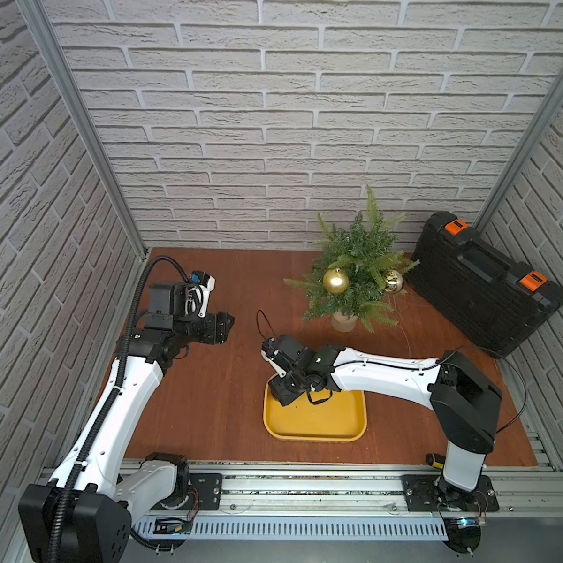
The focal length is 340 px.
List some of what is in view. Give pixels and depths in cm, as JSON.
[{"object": "black plastic tool case", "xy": [495, 301], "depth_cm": 86.3}, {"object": "aluminium base rail", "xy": [209, 492], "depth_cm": 75.1}]
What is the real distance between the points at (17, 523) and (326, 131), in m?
1.161
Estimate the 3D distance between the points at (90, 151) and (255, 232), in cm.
53.9
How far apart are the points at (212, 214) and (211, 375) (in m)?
0.537
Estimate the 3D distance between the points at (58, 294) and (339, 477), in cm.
79.3
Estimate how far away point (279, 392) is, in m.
0.757
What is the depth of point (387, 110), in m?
0.890
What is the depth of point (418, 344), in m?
1.000
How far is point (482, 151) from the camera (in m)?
0.981
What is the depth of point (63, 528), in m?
0.409
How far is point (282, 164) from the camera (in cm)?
101.4
